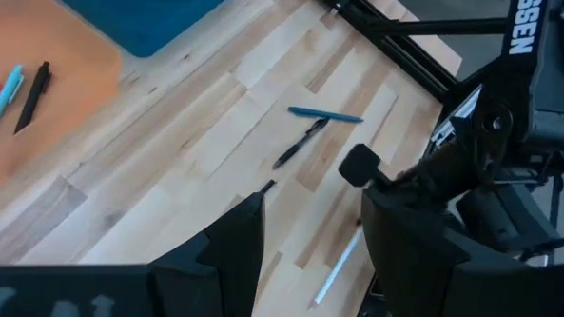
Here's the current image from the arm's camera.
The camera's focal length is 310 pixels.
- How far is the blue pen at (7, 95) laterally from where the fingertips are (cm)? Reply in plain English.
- Roughly 32.7 centimetres left.
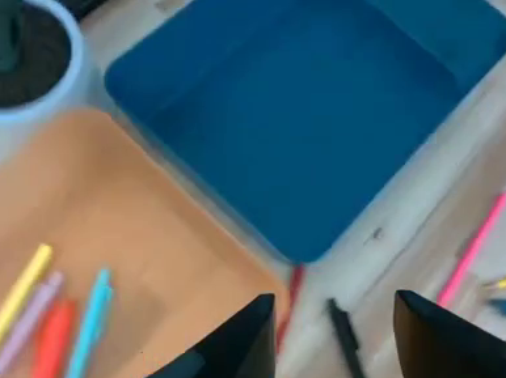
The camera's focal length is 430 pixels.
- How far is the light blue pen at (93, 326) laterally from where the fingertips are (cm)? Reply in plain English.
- Roughly 14.9 centimetres left.
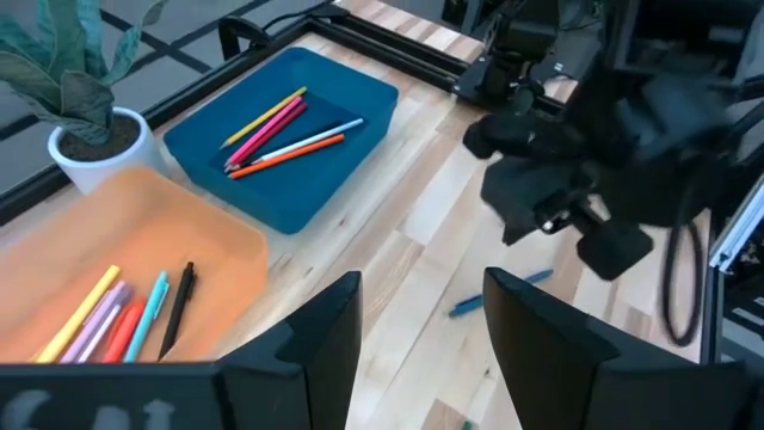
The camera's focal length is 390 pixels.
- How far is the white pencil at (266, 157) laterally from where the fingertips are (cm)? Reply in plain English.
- Roughly 16.9 centimetres left.
